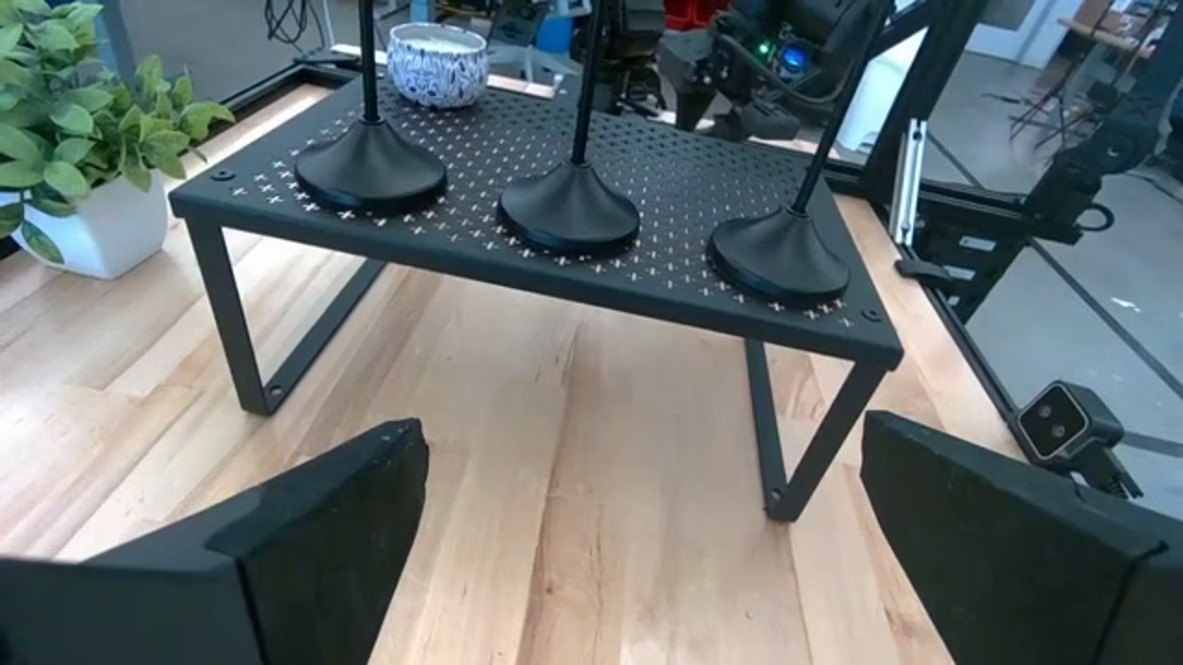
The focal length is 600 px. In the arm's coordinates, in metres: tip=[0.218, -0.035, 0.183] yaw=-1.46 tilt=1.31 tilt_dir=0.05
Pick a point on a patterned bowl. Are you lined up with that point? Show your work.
Patterned bowl: at (439, 67)
Going straight down, the gripper lands: below the image
Error right in the image ≈ -0.102 m
Error up in the image ≈ 0.305 m
Image right, in the arm's axes = (cos(yaw), sin(yaw)) = (cos(-1.46), sin(-1.46)) = (0.111, -0.994)
Image up, in the arm's axes = (-sin(yaw), cos(yaw)) = (0.994, 0.111)
Move = error right × image right + error up × image up = -0.102 × (0.111, -0.994) + 0.305 × (0.994, 0.111) = (0.292, 0.135) m
Goal = tip + move = (0.218, -0.035) + (0.292, 0.135) = (0.510, 0.100) m
Length of the move = √(0.292² + 0.135²) = 0.322 m
Lined up (within 0.02 m)? 0.322 ≥ 0.02, so no
